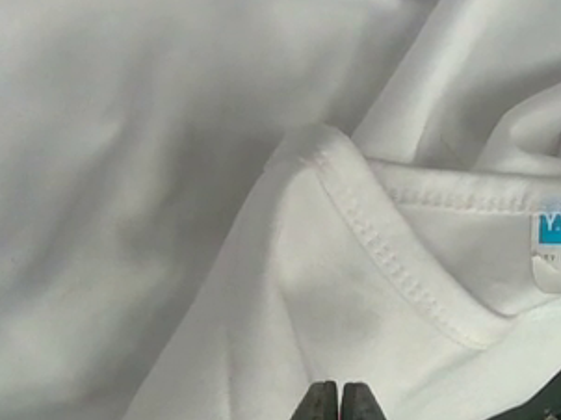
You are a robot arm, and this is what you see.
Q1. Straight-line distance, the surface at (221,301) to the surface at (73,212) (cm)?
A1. 4.7

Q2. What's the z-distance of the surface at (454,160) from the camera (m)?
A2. 0.251

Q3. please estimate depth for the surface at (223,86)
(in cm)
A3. 23.2

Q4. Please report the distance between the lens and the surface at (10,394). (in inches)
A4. 7.8

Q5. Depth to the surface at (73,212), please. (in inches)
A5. 8.0

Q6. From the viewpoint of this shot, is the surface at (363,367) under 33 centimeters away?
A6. yes

